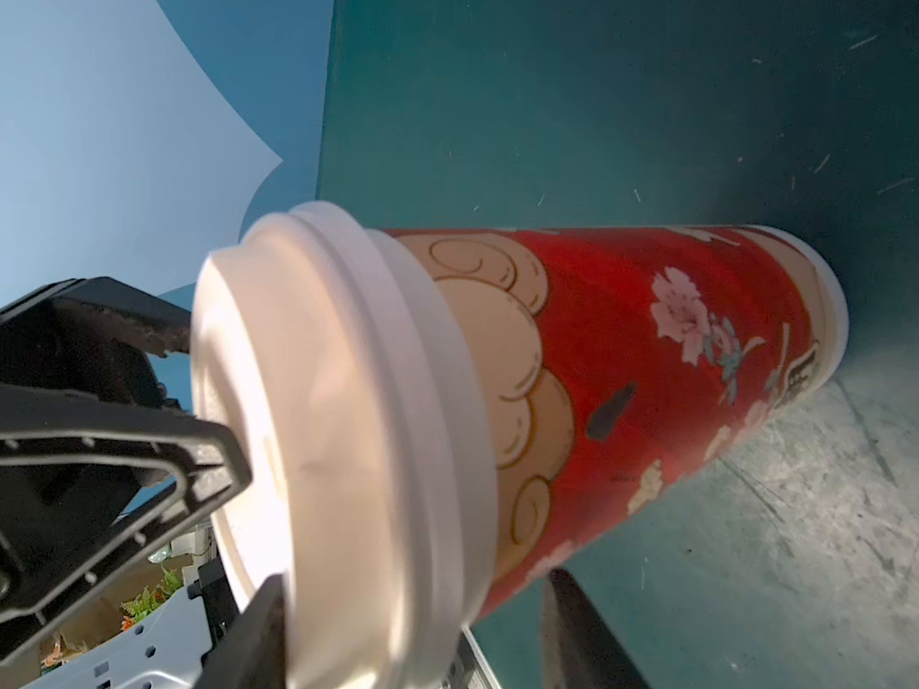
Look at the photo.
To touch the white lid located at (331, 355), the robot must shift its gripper 0.011 m left, 0.048 m up and 0.005 m forward.
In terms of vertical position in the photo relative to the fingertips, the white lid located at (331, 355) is further up.
